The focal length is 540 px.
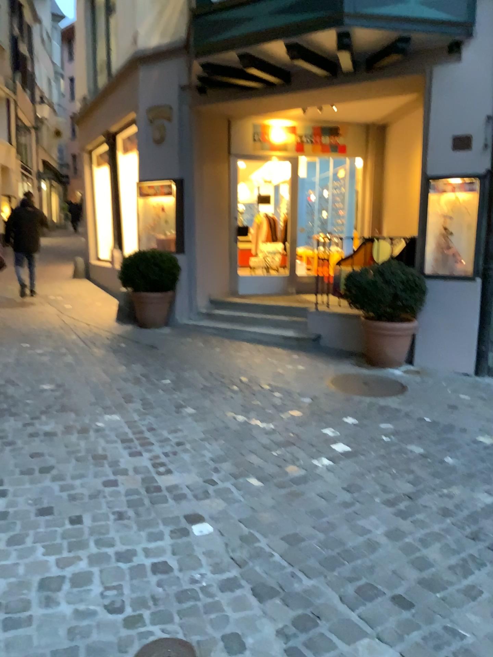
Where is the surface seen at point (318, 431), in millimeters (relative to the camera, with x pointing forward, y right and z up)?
(3645, 490, -739)

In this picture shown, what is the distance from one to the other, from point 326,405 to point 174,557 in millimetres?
2204

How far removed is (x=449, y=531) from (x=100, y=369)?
11.0ft

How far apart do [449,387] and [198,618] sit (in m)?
3.52

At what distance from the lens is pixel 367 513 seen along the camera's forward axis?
8.54ft

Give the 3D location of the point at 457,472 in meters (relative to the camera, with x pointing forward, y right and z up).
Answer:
(3.09, 1.21, -0.86)

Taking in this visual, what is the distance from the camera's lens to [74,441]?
3312 mm

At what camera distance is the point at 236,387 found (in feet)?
14.8

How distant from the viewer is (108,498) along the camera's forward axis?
266 cm

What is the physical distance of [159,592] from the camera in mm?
1979

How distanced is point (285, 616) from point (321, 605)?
0.14 metres

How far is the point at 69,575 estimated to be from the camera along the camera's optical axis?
6.74ft

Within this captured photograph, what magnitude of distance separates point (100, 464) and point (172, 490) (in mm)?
508

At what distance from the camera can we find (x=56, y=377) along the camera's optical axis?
4621mm

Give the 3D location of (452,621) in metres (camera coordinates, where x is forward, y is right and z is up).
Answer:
(1.89, 0.72, -1.04)

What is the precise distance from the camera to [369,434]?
3.64 metres

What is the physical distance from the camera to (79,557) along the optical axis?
2.17m
